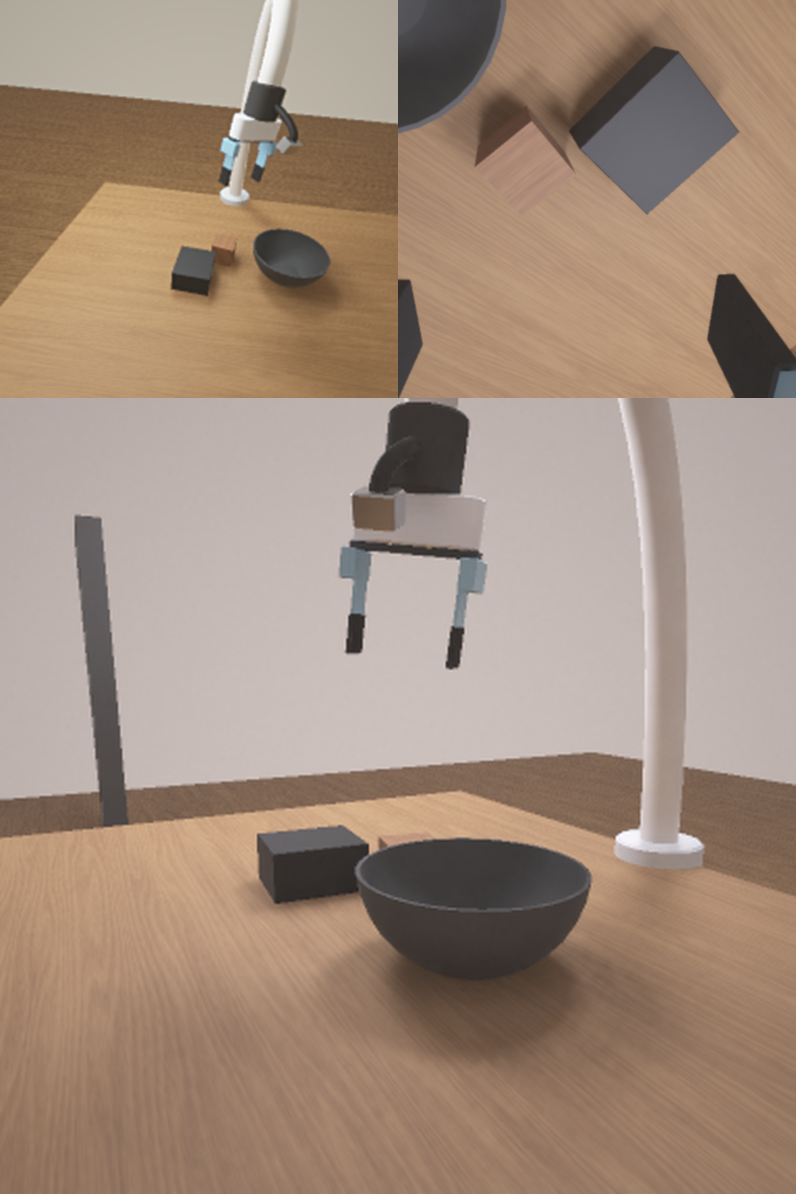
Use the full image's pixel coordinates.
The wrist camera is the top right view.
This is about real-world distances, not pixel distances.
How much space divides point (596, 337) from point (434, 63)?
0.987 ft

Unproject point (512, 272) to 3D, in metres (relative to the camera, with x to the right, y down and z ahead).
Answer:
(-0.077, 0.067, 0.353)

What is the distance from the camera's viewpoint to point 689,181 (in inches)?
13.95

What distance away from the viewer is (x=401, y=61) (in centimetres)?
25.3

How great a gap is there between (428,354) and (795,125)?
15.65 inches

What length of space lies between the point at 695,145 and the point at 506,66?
0.482 feet

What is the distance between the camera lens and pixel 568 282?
37.1 centimetres

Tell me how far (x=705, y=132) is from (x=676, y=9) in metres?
0.092

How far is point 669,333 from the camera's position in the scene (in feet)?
1.410

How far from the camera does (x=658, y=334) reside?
427 millimetres

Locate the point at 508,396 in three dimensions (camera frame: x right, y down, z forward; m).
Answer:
(-0.096, 0.212, 0.418)

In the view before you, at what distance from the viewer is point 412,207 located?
0.306 m

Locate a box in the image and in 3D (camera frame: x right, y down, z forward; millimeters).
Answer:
(654, 128), at (39, -48, 275)

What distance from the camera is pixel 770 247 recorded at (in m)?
0.408

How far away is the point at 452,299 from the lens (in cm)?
35.1
